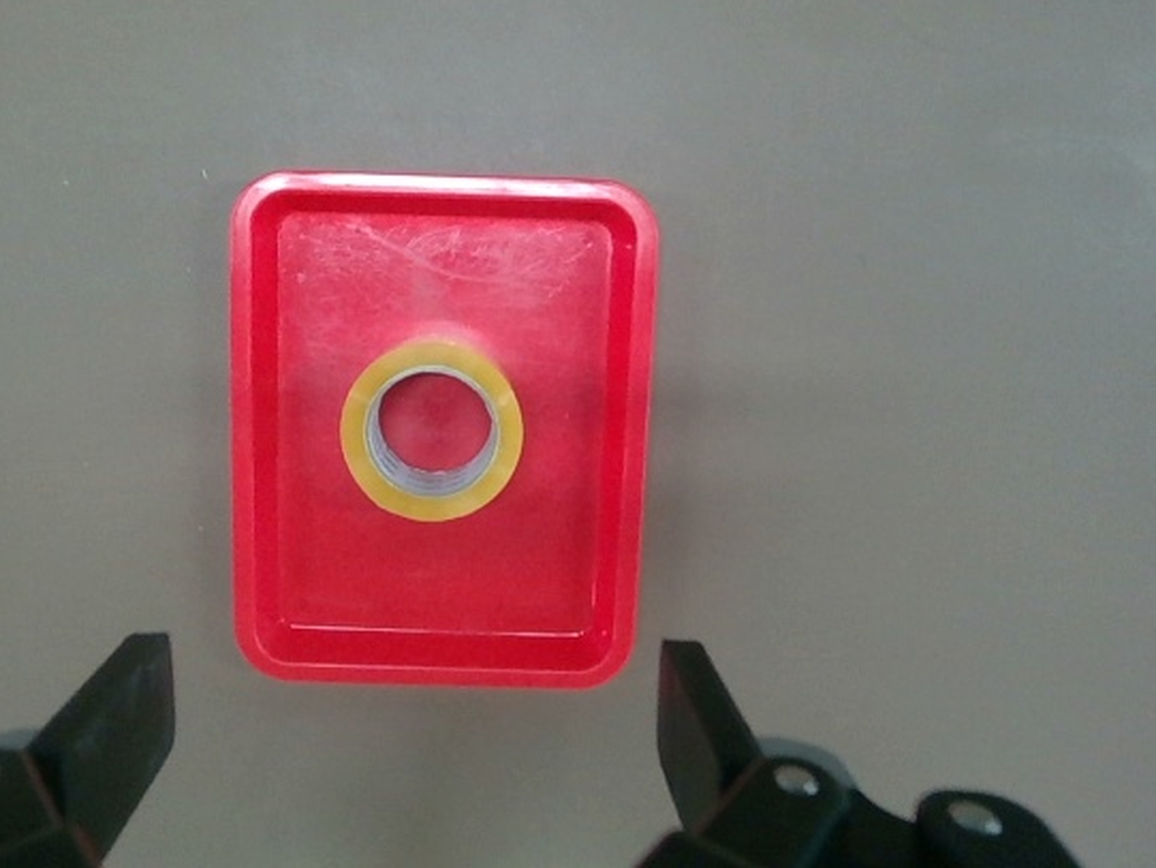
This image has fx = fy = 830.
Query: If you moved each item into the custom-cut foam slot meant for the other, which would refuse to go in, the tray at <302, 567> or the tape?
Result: the tray
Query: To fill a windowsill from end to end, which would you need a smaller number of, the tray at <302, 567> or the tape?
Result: the tray
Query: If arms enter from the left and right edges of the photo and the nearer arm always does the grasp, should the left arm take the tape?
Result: yes
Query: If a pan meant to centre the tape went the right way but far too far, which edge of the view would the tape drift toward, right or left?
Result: right
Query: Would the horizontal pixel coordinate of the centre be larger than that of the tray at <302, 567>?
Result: yes
